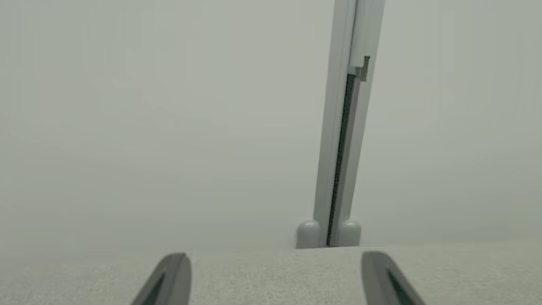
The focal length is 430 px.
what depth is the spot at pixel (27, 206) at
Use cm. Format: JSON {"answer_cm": 65.8}
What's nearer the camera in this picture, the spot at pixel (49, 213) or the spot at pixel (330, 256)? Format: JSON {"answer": "spot at pixel (330, 256)"}
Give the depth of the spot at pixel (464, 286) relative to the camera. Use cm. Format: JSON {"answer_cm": 33.2}
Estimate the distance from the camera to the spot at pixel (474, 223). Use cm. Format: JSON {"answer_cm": 78.1}
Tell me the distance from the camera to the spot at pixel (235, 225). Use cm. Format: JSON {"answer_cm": 71.5}
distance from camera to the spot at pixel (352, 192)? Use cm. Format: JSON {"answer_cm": 72.8}
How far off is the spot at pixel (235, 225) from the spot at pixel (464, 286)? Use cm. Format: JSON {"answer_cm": 44.0}
